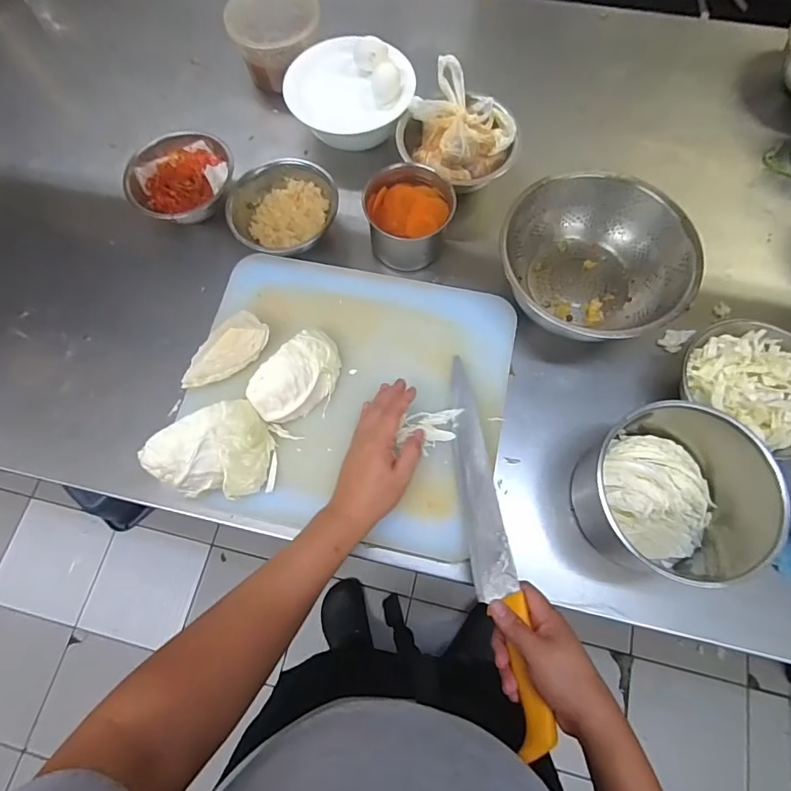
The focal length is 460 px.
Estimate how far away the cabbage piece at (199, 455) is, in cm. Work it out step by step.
Edge pixels: (137, 452), (275, 451)
Physical span ≈ 15.4 cm
Span in the image = √((275 − 137)² + (452 − 451)²) = 138 px
Depth = focal length × physical span / span in the image = 460 × 15.4 / 138 = 51.3 cm
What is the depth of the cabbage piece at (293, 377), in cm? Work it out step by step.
Edge pixels: (254, 408), (336, 345)
Physical span ≈ 12.4 cm
Span in the image = √((336 − 254)² + (408 − 345)²) = 103 px
Depth = focal length × physical span / span in the image = 460 × 12.4 / 103 = 55.4 cm
